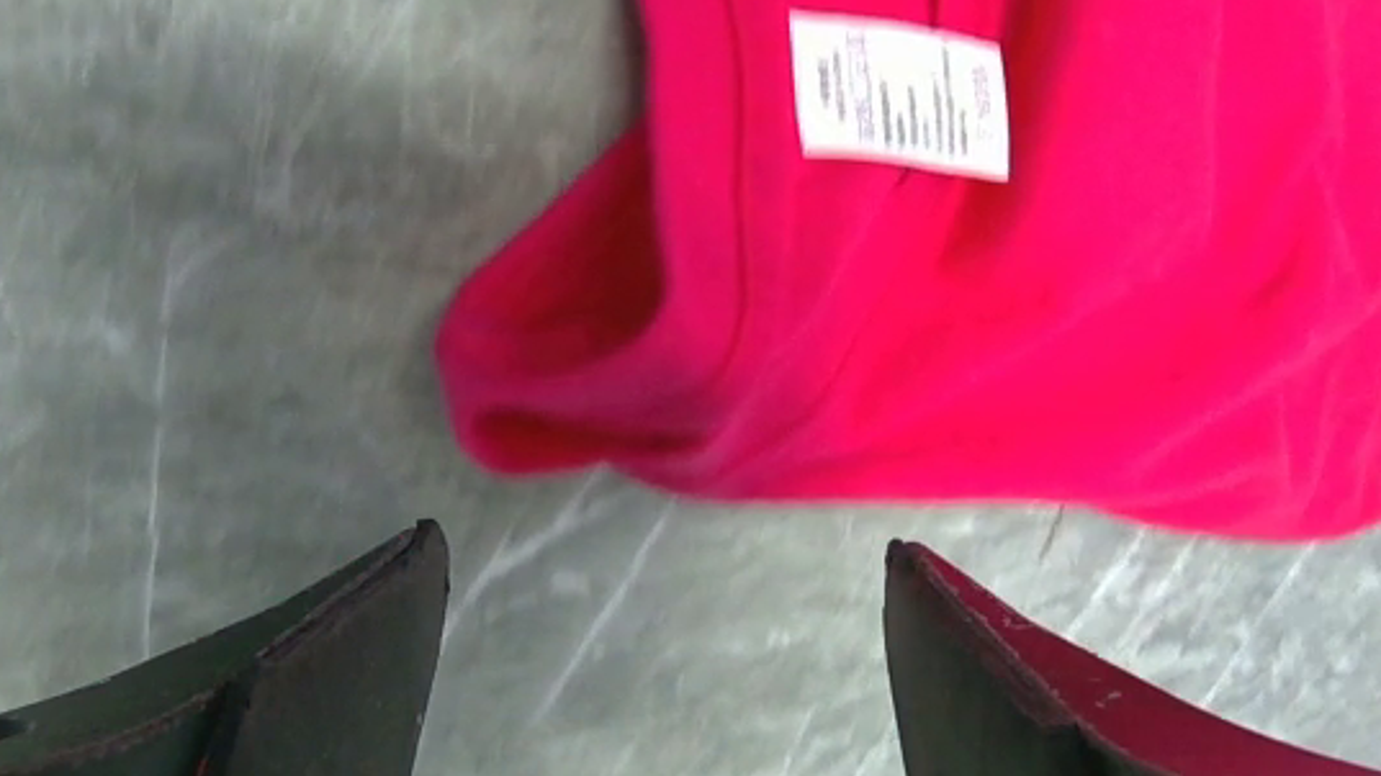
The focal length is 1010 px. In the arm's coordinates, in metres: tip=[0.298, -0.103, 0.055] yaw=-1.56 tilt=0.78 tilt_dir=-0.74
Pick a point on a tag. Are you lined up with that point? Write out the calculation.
Tag: at (903, 96)
Going straight down, the gripper lands at: (552, 476)
Offset right in the picture ≈ 0.060 m
Offset up in the picture ≈ 0.065 m
Picture right, in the arm's axes = (cos(yaw), sin(yaw)) = (cos(-1.56), sin(-1.56)) = (0.011, -1.000)
Picture up, in the arm's axes = (-sin(yaw), cos(yaw)) = (1.000, 0.011)
Move = offset right × picture right + offset up × picture up = 0.060 × (0.011, -1.000) + 0.065 × (1.000, 0.011) = (0.066, -0.059) m
Goal = tip + move = (0.298, -0.103) + (0.066, -0.059) = (0.364, -0.162) m
Distance to move = √(0.066² + (-0.059)²) = 0.089 m
Lined up (within 0.02 m)? 0.089 ≥ 0.02, so no
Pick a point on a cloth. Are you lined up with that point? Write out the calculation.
Cloth: at (1230, 309)
Going straight down, the gripper lands at: (552, 476)
Offset right in the picture ≈ 0.178 m
Offset up in the picture ≈ 0.014 m
Picture right, in the arm's axes = (cos(yaw), sin(yaw)) = (cos(-1.56), sin(-1.56)) = (0.011, -1.000)
Picture up, in the arm's axes = (-sin(yaw), cos(yaw)) = (1.000, 0.011)
Move = offset right × picture right + offset up × picture up = 0.178 × (0.011, -1.000) + 0.014 × (1.000, 0.011) = (0.016, -0.178) m
Goal = tip + move = (0.298, -0.103) + (0.016, -0.178) = (0.314, -0.281) m
Distance to move = √(0.016² + (-0.178)²) = 0.179 m
Lined up (within 0.02 m)? 0.179 ≥ 0.02, so no
